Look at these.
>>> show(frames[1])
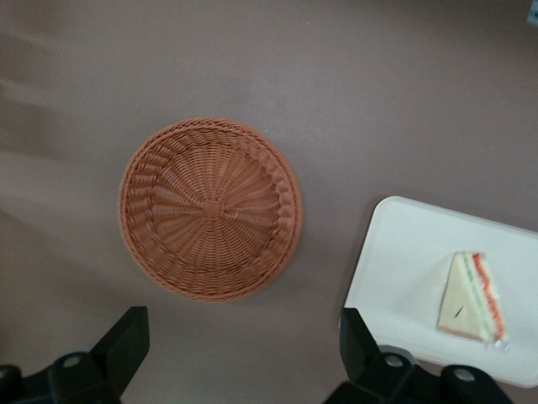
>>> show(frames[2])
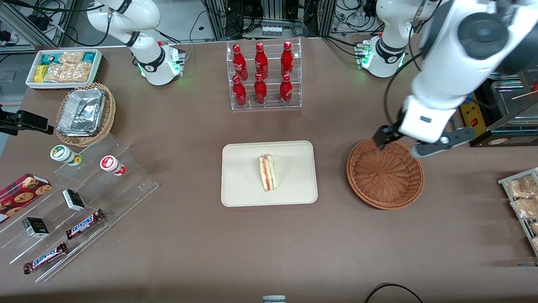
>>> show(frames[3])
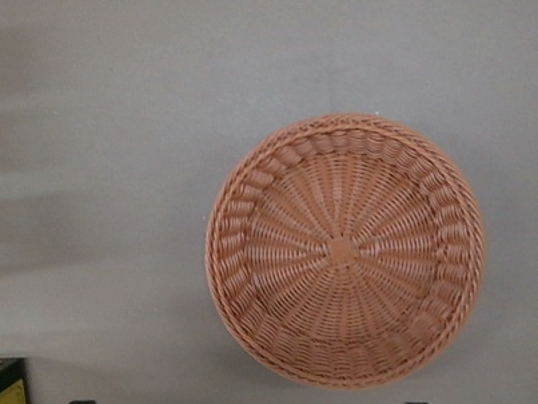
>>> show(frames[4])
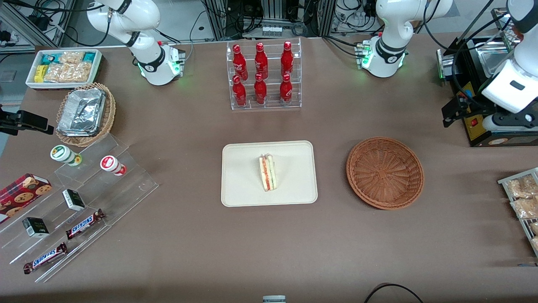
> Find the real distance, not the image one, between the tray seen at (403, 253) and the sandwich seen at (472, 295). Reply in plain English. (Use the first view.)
Close to 0.14 m.
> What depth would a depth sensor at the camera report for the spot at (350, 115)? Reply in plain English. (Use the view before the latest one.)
0.53 m.
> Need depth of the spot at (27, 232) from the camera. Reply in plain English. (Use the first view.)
The depth is 0.59 m.
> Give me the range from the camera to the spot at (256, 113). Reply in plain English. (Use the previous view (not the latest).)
0.60 m, roughly.
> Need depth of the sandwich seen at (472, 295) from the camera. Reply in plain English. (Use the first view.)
The sandwich seen at (472, 295) sits about 0.55 m away.
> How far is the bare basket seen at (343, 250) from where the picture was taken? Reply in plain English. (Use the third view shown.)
Maybe 0.58 m.
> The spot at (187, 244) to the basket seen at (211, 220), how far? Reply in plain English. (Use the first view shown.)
I get 0.06 m.
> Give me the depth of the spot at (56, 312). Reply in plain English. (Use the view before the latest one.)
Depth: 0.63 m.
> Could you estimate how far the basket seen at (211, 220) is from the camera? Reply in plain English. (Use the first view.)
It's 0.55 m away.
